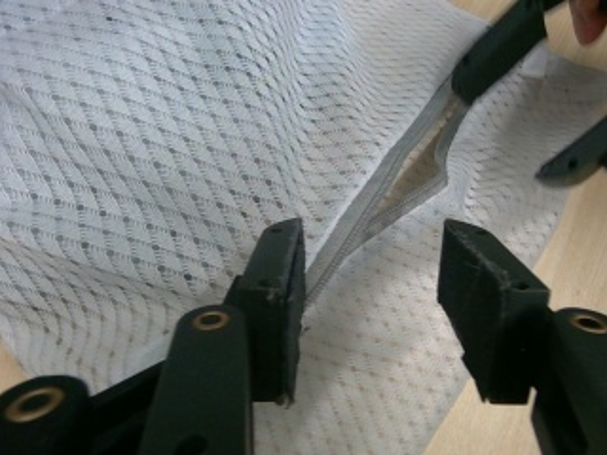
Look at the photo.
Question: Is it the zipper hem at pixel (382, 203) or the point at (526, 309) that's closer to the camera?
Answer: When the zipper hem at pixel (382, 203) and the point at (526, 309) are compared by distance to the camera, the closer is the point at (526, 309).

Question: How far do you reckon the point at (458, 141) is from the zipper hem at pixel (382, 203)?
Answer: Between the point at (458, 141) and the zipper hem at pixel (382, 203), the distance is 54 millimeters.

Question: Between the point at (458, 141) and the point at (154, 127), which is further from where the shot was taken?
Answer: Between the point at (458, 141) and the point at (154, 127), the one that lies farther from the camera is the point at (458, 141).

Question: From this vantage point, how far off is the point at (203, 283)?
Answer: The image puts the point at (203, 283) at a depth of 137 millimeters.

Question: Depth-wise, the point at (537, 370) or the point at (171, 289): which comes first?
Answer: Between the point at (537, 370) and the point at (171, 289), the one that comes first in depth is the point at (537, 370).

